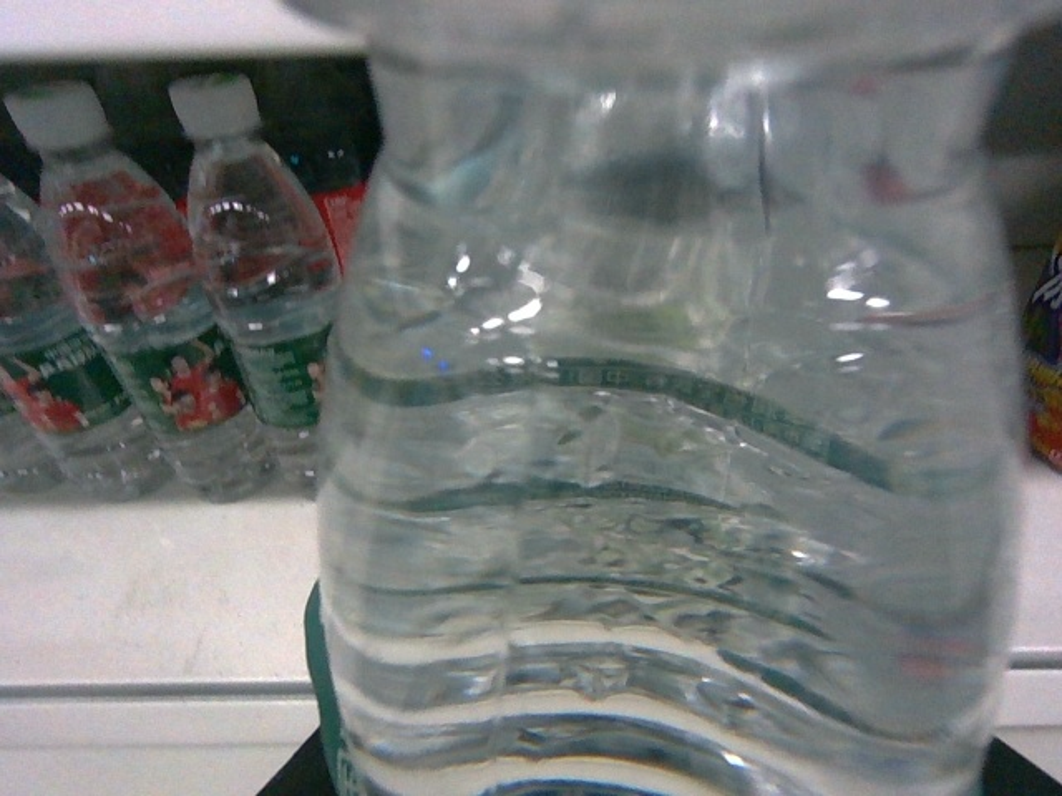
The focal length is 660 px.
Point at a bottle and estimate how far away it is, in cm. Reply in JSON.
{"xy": [120, 244], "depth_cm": 28.7}
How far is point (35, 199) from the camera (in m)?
0.299
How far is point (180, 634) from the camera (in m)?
0.324
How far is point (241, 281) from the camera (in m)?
0.296
